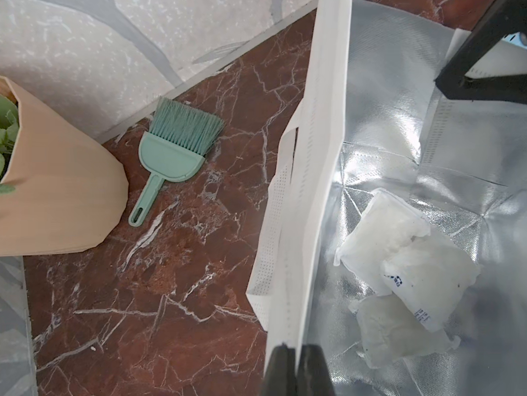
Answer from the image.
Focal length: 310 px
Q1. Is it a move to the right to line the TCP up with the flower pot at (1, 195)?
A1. no

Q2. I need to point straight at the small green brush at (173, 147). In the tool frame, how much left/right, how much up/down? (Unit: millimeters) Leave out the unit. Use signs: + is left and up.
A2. (+194, -79)

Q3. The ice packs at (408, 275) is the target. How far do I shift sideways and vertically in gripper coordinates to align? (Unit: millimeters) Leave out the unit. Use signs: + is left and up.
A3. (-108, -121)

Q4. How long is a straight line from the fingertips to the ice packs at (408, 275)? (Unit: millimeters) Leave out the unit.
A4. 235

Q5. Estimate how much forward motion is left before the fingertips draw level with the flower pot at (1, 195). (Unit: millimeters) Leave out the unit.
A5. 205

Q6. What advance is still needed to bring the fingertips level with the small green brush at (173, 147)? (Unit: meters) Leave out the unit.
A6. 0.394

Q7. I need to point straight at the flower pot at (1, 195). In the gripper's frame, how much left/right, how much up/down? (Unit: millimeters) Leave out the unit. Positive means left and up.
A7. (+292, -56)

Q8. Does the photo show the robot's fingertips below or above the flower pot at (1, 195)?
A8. below

